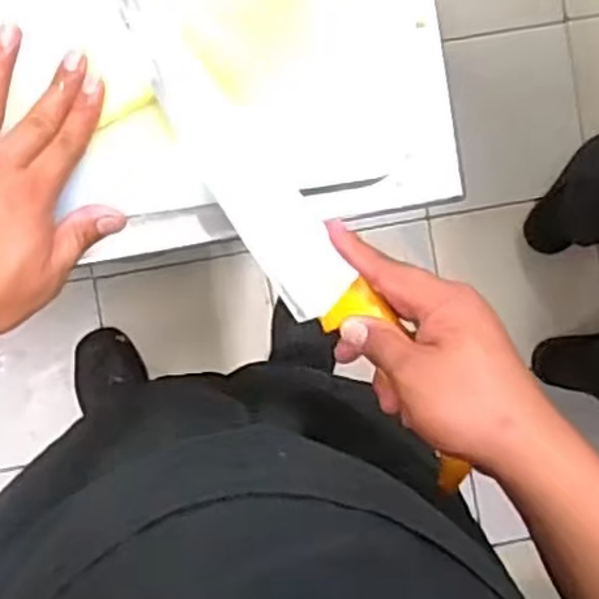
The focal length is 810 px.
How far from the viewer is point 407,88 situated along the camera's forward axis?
0.573 m

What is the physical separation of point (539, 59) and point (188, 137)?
1.123 metres

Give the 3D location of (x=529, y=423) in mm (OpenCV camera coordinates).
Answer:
(117, 64, 432)

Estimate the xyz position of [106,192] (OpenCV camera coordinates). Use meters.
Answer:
(-0.127, -0.070, 0.520)

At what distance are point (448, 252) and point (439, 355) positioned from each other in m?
1.129

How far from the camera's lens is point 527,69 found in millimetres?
1484

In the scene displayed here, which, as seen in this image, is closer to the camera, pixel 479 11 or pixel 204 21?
pixel 204 21

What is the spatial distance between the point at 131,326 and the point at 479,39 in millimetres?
799

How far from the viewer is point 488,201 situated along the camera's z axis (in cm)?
152.6

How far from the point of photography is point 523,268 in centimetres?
151.1

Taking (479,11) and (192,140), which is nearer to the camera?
(192,140)

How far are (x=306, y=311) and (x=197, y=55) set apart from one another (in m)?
0.178

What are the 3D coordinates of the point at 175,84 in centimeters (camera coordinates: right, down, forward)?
(-8.1, -13.9, 51.8)

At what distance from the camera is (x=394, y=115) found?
57.3 cm

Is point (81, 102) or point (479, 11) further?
point (479, 11)

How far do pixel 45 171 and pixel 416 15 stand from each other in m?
0.286

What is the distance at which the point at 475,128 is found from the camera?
1.511 m

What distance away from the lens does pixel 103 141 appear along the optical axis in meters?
0.518

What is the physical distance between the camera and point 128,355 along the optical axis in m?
1.362

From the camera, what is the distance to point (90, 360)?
1347mm

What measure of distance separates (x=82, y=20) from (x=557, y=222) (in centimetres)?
111.3
